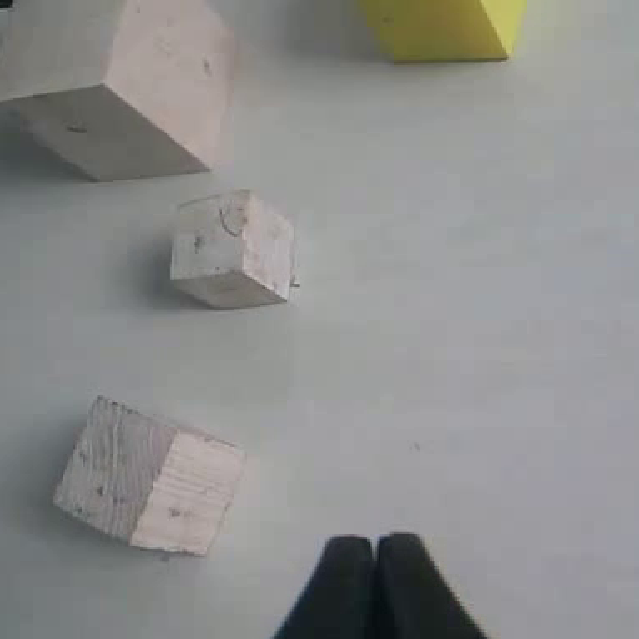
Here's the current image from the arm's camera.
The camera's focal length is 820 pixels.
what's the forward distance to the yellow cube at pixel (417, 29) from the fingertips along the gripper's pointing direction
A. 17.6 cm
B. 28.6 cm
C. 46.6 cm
B. 28.6 cm
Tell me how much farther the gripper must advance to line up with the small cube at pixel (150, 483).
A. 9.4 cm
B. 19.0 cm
B. 19.0 cm
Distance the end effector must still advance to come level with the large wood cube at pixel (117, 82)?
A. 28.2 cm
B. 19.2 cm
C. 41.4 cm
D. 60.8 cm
A. 28.2 cm
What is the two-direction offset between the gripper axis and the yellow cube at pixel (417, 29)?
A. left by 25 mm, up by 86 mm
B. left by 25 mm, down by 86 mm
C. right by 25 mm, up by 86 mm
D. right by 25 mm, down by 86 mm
C. right by 25 mm, up by 86 mm
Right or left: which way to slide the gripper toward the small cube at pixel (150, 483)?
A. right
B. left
B. left
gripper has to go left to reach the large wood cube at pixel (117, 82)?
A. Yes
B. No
A. Yes
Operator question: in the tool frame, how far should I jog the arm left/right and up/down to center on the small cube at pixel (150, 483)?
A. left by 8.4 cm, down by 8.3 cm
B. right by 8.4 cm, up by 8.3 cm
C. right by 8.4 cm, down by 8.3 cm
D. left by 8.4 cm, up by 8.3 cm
A. left by 8.4 cm, down by 8.3 cm
